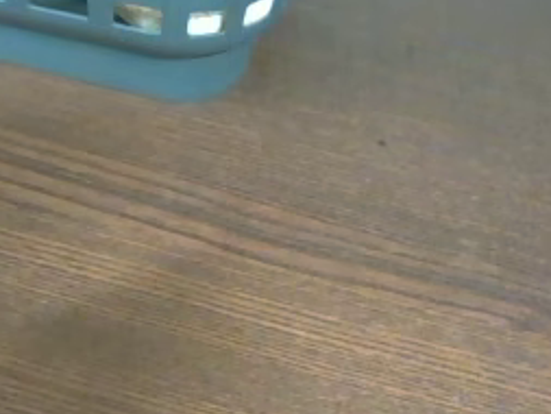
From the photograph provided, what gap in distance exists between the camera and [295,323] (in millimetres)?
264

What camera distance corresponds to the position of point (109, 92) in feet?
1.068

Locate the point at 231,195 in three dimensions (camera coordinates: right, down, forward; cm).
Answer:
(-1.9, -0.5, 29.8)

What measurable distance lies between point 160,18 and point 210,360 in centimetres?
14.1

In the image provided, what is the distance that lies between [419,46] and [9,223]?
23.6cm

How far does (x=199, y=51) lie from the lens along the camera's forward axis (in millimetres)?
303

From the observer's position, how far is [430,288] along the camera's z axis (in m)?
0.284

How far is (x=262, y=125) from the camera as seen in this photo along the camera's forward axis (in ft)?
1.075

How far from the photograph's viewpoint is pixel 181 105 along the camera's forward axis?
0.328m

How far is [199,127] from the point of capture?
32.0cm

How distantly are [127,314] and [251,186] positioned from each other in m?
0.081

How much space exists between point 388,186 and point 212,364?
11.8 cm

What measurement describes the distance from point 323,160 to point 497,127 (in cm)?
9.6

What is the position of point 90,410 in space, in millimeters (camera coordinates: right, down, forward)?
(-60, 65, 229)

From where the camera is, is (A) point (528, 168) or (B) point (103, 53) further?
(A) point (528, 168)

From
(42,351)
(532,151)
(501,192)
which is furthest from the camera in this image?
(532,151)

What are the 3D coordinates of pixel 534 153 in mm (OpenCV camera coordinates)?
(123, -26, 346)

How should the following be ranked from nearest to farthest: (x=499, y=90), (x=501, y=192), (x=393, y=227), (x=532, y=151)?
(x=393, y=227) < (x=501, y=192) < (x=532, y=151) < (x=499, y=90)

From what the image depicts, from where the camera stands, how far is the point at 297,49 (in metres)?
0.369

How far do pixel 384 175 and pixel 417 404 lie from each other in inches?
4.17

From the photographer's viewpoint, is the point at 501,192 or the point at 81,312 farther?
the point at 501,192

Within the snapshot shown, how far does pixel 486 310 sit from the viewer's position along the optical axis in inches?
11.12

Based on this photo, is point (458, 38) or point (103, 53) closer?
point (103, 53)
